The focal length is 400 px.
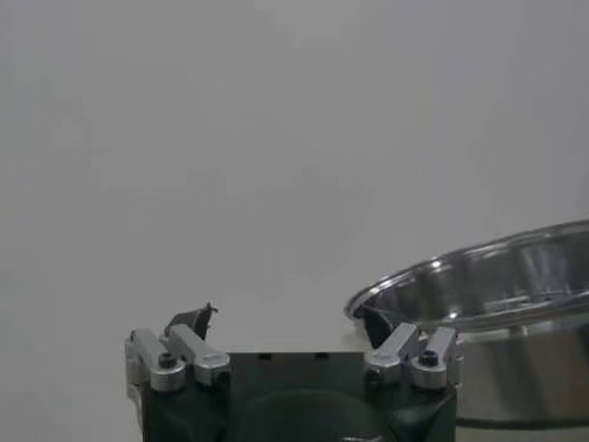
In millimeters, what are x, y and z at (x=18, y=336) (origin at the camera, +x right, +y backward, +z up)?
(-445, -598, -186)

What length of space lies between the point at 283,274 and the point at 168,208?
0.221m

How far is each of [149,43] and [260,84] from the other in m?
0.197

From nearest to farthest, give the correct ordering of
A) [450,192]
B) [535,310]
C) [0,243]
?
[535,310]
[0,243]
[450,192]

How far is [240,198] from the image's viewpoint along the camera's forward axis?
0.659 m

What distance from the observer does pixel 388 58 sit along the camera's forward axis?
2.339 ft

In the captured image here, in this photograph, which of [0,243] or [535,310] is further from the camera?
[0,243]

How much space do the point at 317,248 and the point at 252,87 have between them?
29.4 cm

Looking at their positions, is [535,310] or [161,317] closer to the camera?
[535,310]

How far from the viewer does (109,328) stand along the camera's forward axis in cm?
62.0

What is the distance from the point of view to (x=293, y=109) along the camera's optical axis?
67.9cm

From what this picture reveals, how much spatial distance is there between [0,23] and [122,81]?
211mm

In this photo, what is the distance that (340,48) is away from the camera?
0.698 m

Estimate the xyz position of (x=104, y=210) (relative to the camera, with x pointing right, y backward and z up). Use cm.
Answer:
(-31.1, -62.3, 1.7)

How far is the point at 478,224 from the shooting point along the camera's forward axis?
72.4 centimetres

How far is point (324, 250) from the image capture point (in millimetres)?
676

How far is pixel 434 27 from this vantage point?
28.82 inches

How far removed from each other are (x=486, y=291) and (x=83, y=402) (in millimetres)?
623

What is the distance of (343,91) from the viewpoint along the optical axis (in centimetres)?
69.6

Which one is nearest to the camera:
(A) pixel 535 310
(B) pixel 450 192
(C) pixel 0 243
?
(A) pixel 535 310

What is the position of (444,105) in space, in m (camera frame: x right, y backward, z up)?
(0.267, -0.727, 0.207)

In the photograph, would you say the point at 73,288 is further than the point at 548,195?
No

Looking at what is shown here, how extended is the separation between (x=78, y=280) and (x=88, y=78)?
0.330 m
